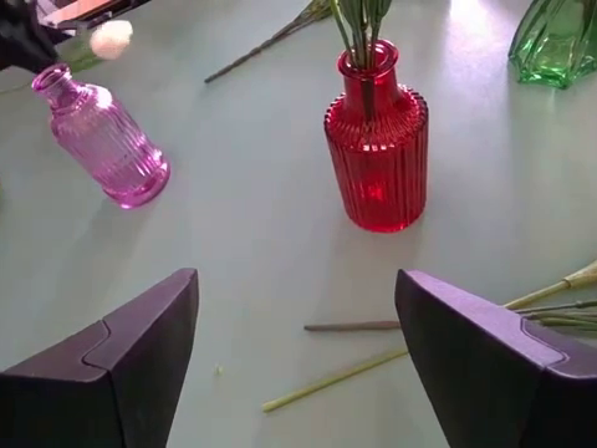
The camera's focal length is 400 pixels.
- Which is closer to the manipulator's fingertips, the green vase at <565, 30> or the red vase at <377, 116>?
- The closer one is the red vase.
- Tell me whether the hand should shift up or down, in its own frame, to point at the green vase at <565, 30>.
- It's up in the gripper's frame.
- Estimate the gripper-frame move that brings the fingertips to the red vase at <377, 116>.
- Move the gripper 47 mm to the right, 32 mm up and 127 mm forward.
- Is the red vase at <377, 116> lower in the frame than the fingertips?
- No.
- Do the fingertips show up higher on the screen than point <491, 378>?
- Yes.
